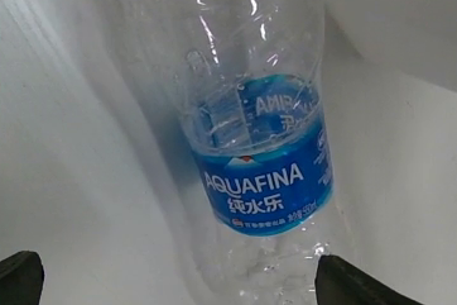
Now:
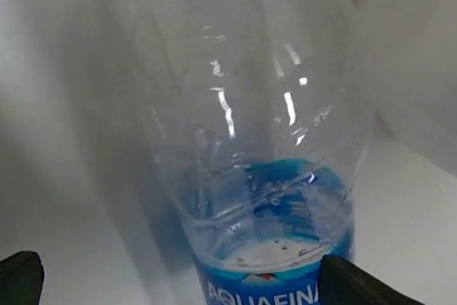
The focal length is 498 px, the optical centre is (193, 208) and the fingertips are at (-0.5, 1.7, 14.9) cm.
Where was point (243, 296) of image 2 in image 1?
[230, 179]
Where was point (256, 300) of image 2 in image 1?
[241, 182]
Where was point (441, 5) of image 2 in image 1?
out of view
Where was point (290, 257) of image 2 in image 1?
[265, 141]
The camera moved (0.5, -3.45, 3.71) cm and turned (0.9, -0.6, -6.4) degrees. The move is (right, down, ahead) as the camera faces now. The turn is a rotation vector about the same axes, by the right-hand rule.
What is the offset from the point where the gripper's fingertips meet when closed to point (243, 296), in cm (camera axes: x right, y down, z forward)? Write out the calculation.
Match in image 1: (230, 179)
Lens distortion: small
Corrected for the turn = (230, 179) rotated by (-0.9, 0.6, 6.4) degrees = (238, 191)
Shift in y = 191 - 296 = -105 px
Pixels from centre = 191 - 208 = -17 px
Depth = (focal length * move down - pixels from centre * move ahead) / shift = (498 * (-3.45) - (-17) * 3.71) / (-105) = (-1718.1 - (-63.07)) / (-105) = -1655.03 / (-105) = 15.8 cm
Right of the camera = (x - centre x) * depth / focal length = (243 - 193) * 15.8 / 498 = 1.6 cm
Down from the camera = (y - centre y) * depth / focal length = (296 - 208) * 15.8 / 498 = 2.8 cm
From the fingertips = (right, down, depth) - fingertips = (1.6, 2.8, 15.8) - (-0.5, 1.7, 14.9) = (2.1, 1.1, 0.9) cm
Between the fingers? maybe
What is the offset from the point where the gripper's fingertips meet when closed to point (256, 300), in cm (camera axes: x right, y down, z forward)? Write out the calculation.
Match in image 1: (241, 182)
Lens distortion: small
Corrected for the turn = (241, 182) rotated by (-0.9, 0.6, 6.4) degrees = (248, 196)
Shift in y = 196 - 300 = -104 px
Pixels from centre = 196 - 208 = -12 px
Depth = (focal length * move down - pixels from centre * move ahead) / shift = (498 * (-3.45) - (-12) * 3.71) / (-104) = (-1718.1 - (-44.52)) / (-104) = -1673.58 / (-104) = 16.1 cm
Right of the camera = (x - centre x) * depth / focal length = (256 - 193) * 16.1 / 498 = 2.0 cm
Down from the camera = (y - centre y) * depth / focal length = (300 - 208) * 16.1 / 498 = 3.0 cm
From the fingertips = (right, down, depth) - fingertips = (2.0, 3.0, 16.1) - (-0.5, 1.7, 14.9) = (2.5, 1.3, 1.2) cm
Between the fingers? no
